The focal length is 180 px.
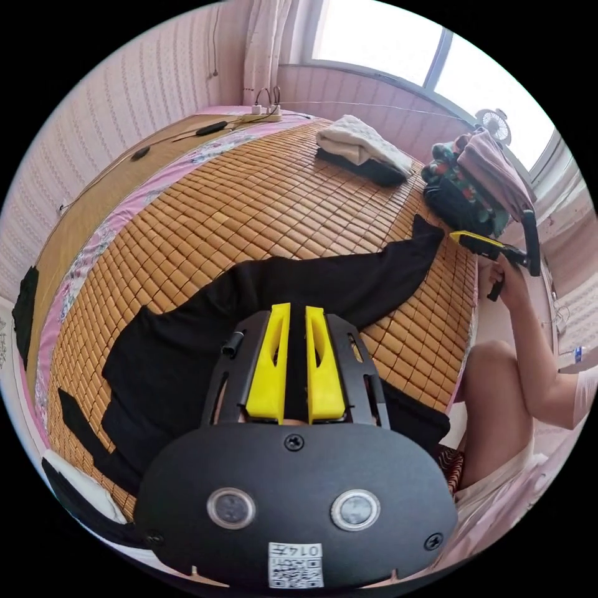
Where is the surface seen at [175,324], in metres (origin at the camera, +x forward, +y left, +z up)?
(0.233, 0.198, -0.032)

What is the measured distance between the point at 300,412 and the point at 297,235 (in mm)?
313

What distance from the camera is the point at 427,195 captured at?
1.388 ft

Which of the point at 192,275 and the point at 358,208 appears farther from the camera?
the point at 358,208

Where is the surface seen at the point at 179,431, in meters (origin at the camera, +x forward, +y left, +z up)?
(0.177, 0.181, -0.186)

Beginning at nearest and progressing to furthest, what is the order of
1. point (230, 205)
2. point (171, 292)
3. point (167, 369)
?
point (167, 369) < point (171, 292) < point (230, 205)

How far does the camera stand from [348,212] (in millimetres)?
381

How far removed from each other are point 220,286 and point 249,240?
0.396 ft

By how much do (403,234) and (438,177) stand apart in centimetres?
30.3

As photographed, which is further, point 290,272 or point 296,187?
point 296,187

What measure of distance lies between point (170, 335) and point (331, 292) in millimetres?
262

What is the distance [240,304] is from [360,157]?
0.514 metres

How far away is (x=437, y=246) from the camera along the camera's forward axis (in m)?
0.356

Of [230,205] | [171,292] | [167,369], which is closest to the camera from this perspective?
[167,369]

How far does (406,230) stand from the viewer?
0.384m

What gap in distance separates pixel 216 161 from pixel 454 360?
84.5 cm

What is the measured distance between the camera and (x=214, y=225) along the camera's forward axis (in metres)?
0.333

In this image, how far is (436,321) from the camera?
0.939 feet

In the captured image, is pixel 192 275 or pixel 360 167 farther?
pixel 360 167

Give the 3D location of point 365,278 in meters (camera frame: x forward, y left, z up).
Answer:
(0.287, -0.108, 0.045)

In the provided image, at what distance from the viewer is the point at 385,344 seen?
10.24 inches

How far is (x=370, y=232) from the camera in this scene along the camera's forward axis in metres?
0.363

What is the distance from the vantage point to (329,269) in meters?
0.289
